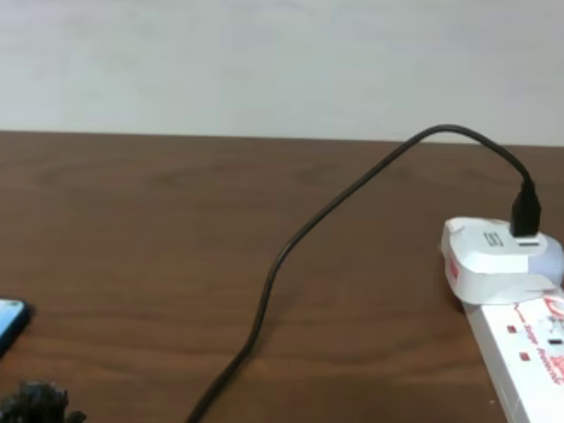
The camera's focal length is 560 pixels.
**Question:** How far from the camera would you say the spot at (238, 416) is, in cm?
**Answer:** 29.8

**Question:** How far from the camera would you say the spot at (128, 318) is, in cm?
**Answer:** 36.6

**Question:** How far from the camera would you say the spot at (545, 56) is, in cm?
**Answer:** 56.6

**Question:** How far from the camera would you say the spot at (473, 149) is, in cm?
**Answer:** 60.7

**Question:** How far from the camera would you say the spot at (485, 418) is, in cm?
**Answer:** 29.3

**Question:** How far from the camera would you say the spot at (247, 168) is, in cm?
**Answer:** 55.7

